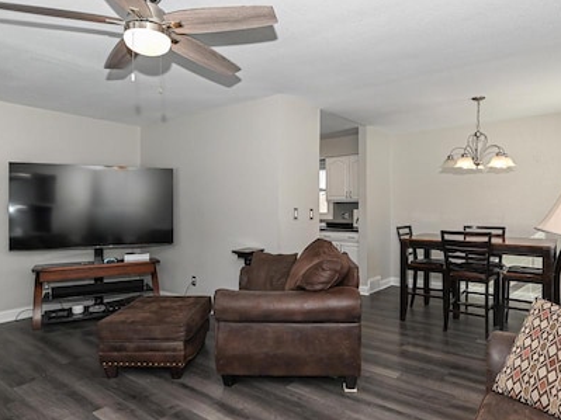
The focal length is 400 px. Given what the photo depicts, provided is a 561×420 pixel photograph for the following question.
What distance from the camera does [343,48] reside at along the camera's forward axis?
3010 mm

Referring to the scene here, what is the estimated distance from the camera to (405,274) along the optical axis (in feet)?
13.5

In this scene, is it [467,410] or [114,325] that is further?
[114,325]

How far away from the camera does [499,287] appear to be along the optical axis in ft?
13.5

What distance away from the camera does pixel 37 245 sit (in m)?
4.45

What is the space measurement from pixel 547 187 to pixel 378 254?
7.74ft

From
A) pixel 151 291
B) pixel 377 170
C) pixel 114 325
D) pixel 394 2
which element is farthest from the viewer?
pixel 377 170

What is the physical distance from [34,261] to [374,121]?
472 centimetres

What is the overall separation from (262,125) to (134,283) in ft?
8.15

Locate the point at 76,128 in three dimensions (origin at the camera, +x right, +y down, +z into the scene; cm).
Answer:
(-261, -104, 517)

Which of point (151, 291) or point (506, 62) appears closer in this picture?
point (506, 62)

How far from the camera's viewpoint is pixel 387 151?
6.36 m

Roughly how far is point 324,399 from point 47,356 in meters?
2.46

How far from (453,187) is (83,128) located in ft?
17.0

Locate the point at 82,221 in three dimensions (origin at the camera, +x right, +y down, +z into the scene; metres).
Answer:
(-2.31, 0.14, 4.67)

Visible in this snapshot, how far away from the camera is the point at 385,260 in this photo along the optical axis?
245 inches

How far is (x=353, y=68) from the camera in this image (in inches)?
135

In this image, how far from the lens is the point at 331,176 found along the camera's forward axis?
6885 mm

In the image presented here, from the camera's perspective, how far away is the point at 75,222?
15.2 feet

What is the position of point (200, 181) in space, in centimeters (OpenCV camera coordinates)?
(-100, -35, 499)

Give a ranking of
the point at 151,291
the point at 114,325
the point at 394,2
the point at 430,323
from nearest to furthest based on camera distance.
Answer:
the point at 394,2, the point at 114,325, the point at 430,323, the point at 151,291

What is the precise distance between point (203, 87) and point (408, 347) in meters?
3.15
